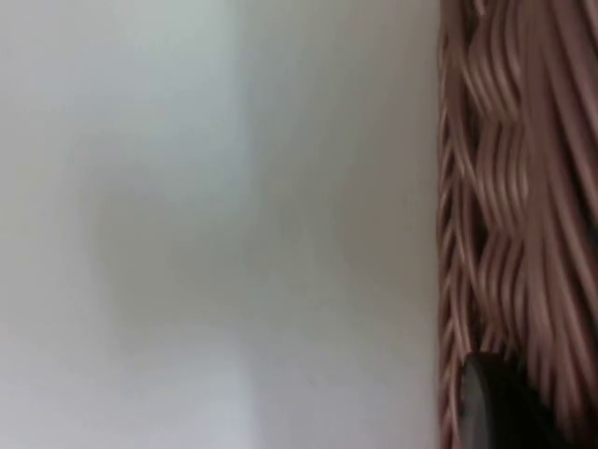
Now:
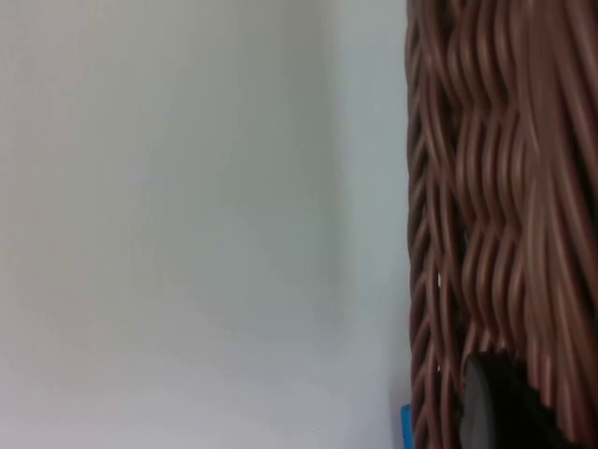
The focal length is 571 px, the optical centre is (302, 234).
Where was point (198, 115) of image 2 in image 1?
out of view
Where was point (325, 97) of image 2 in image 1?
[353, 317]
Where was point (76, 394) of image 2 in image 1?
out of view
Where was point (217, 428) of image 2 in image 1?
out of view
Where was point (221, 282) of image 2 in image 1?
out of view
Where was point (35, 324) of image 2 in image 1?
out of view
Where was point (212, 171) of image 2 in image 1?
out of view
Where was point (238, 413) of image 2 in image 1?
out of view
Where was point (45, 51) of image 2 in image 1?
out of view
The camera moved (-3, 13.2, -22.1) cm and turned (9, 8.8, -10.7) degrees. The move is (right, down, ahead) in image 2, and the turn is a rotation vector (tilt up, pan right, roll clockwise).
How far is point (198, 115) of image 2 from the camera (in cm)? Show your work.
Same point in image 1: out of view, so can't triangulate
Estimated depth ≈ 32.2 cm
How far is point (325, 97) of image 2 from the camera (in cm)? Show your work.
Same point in image 1: (353, 317)
Lens distortion: small
Without the rotation = (353, 317) rotated by (-9, -8.8, 10.7) degrees = (240, 411)
Shift in y = 411 - 97 = 314 px
Pixels from centre = 411 - 234 = 177 px
Depth = (focal length * move down - pixels from centre * move ahead) / shift = (571 * 13.2 - 177 * (-22.1)) / 314 = (7537.2 - (-3911.7)) / 314 = 11448.9 / 314 = 36.5 cm
